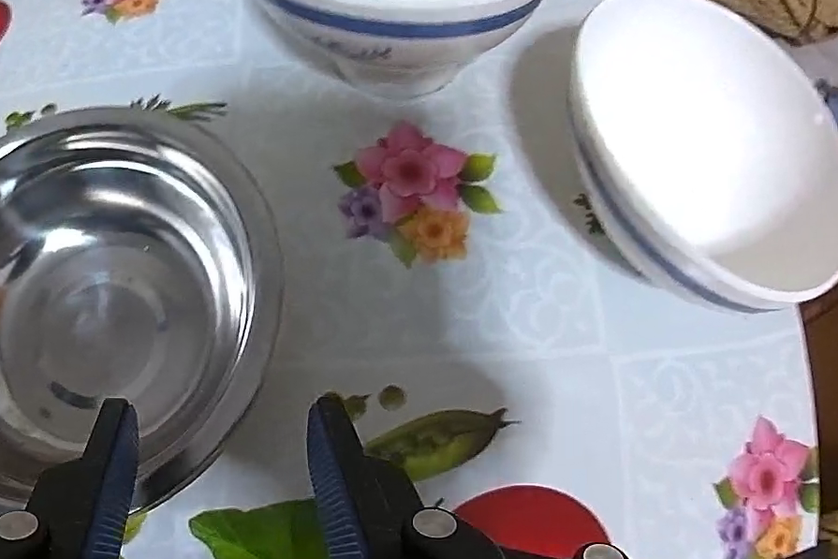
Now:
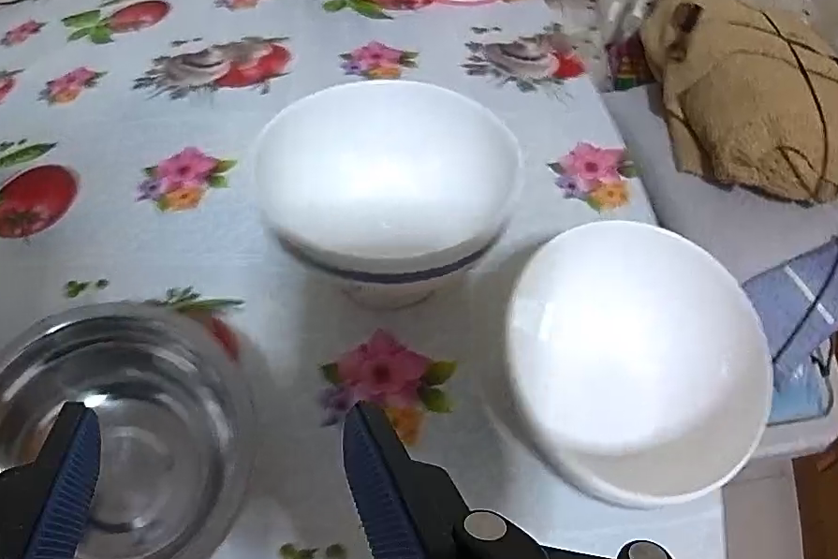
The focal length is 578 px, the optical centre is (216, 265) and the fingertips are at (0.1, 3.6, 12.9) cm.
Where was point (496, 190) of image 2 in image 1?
out of view
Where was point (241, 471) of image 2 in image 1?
[265, 304]
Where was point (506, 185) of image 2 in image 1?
out of view
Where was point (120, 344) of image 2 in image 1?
[82, 163]
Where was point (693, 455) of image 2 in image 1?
[797, 251]
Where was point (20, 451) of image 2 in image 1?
out of view
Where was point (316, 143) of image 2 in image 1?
out of view
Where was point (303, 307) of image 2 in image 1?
[301, 103]
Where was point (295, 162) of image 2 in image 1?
out of view
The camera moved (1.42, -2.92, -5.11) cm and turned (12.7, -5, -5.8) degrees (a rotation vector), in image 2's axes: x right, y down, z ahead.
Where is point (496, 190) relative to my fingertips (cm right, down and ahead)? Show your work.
Match in image 1: out of view, so can't triangulate
Depth ≈ 21.2 cm
Right of the camera ≈ 11.3 cm
Down from the camera ≈ -3.0 cm
Offset = (right, down, depth) − fingertips = (11.3, -3.0, 21.2) − (0.1, 3.6, 12.9) = (11.2, -6.6, 8.3) cm
Between the fingers? no
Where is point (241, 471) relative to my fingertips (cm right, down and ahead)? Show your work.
Match in image 1: (265, 304)
Lens distortion: small
Without the rotation = (265, 304) rotated by (-12.7, 5, 5.8) degrees = (308, 446)
Disparity in x = 308 − 241 = 67 px
Pixels from centre = 308 − 216 = 92 px
Depth = (focal length × move right − pixels from centre × move ahead) ÷ disparity = (578 × 1.42 − 92 × (-5.11)) ÷ 67 = (820.76 − (-470.12)) ÷ 67 = 1290.88 ÷ 67 = 19.3 cm
Right of the camera ≈ 0.9 cm
Down from the camera ≈ 7.2 cm
Offset = (right, down, depth) − fingertips = (0.9, 7.2, 19.3) − (0.1, 3.6, 12.9) = (0.8, 3.6, 6.4) cm
Between the fingers? no
